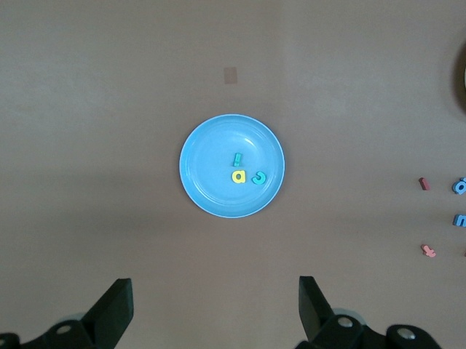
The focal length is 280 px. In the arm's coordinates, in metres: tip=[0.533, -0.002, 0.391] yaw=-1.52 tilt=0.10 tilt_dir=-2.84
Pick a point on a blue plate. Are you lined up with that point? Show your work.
Blue plate: pixel (231, 159)
Going straight down, the gripper lands at: (225, 172)
Offset right in the image ≈ 0.014 m
Offset up in the image ≈ 0.026 m
Image right, in the arm's axes = (cos(yaw), sin(yaw)) = (cos(-1.52), sin(-1.52)) = (0.051, -0.999)
Image up, in the arm's axes = (-sin(yaw), cos(yaw)) = (0.999, 0.051)
Move = offset right × image right + offset up × image up = 0.014 × (0.051, -0.999) + 0.026 × (0.999, 0.051) = (0.027, -0.013) m
New position = tip + move = (0.533, -0.002) + (0.027, -0.013) = (0.560, -0.015) m
Length of the move = √(0.027² + (-0.013)²) = 0.030 m
Lined up (within 0.02 m)? 0.030 ≥ 0.02, so no
